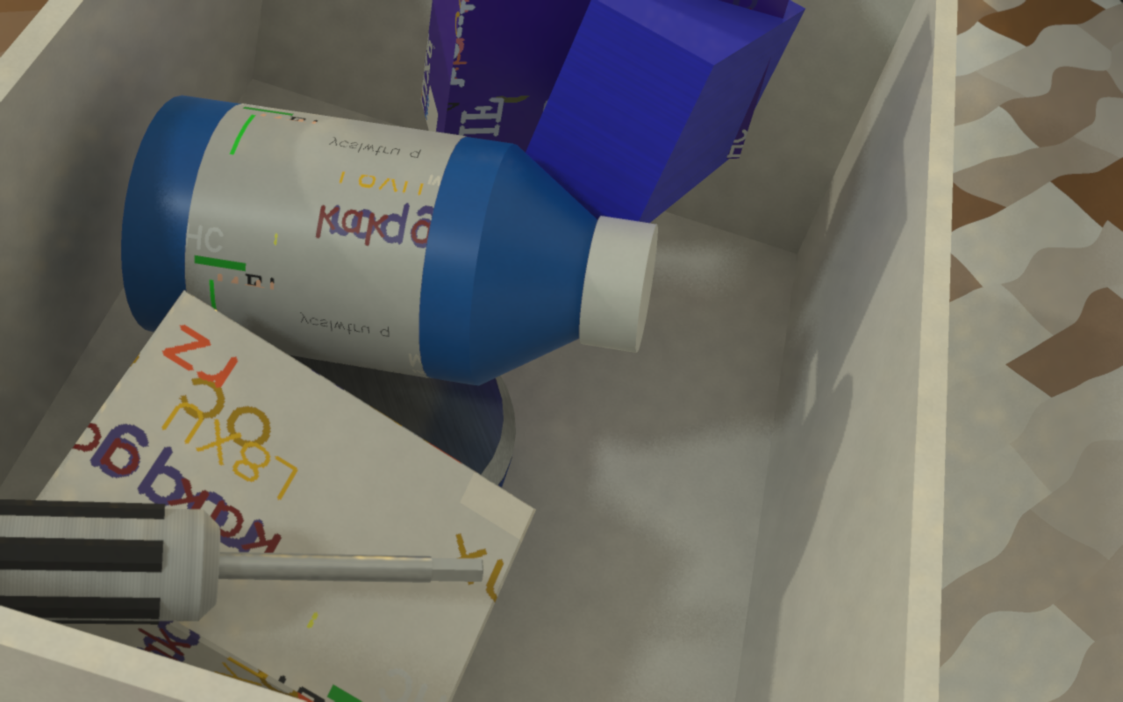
Q: distance from camera to the bottle at 375,242? (in cm) Number only.
A: 34.5
Q: Find the difference in distance from the camera, the spot at pixel 422,26 versus the block at 654,99. (in cm) Number only.
A: 12.8
Q: Is the spot at pixel 523,229 set back farther from the camera than the spot at pixel 994,268?
A: no
Q: Tell me how far into the scene the spot at pixel 521,57 sits, measured from the camera. (in cm) Number only.
A: 40.1
Q: The spot at pixel 254,167 — depth? (in cm) Number only.
A: 35.2
Q: Say the depth of the spot at pixel 239,268. (in cm) Number only.
A: 35.1
